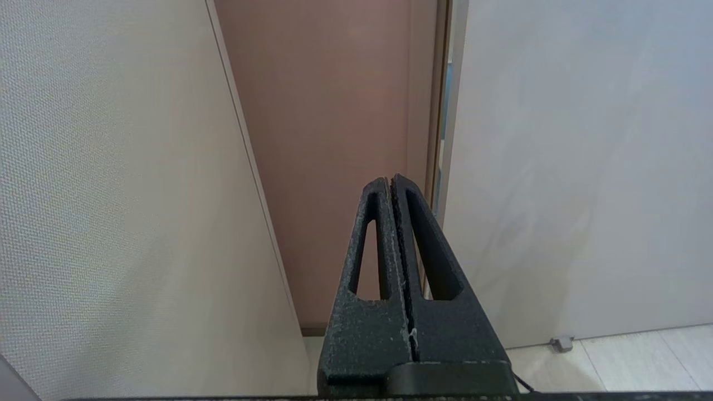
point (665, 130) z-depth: 63.8 cm
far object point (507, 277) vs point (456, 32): point (507, 277)
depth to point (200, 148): 42.9 cm
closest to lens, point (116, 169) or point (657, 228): point (116, 169)
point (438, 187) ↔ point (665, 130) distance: 41.0 cm
